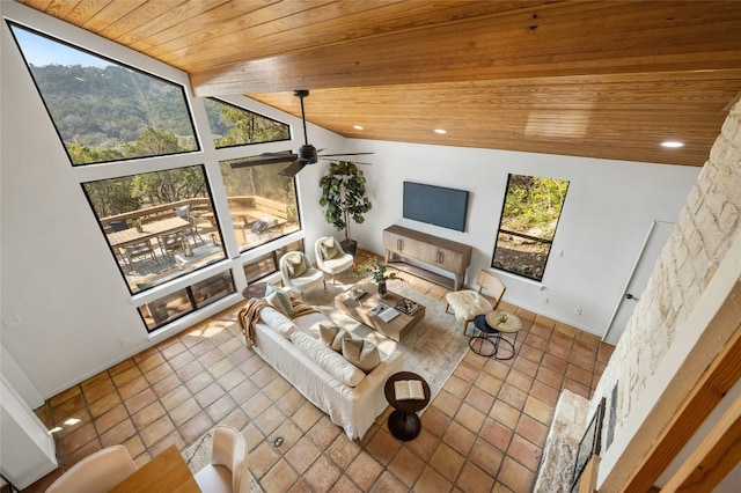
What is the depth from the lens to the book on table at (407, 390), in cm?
321.9
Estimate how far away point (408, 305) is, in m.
4.887
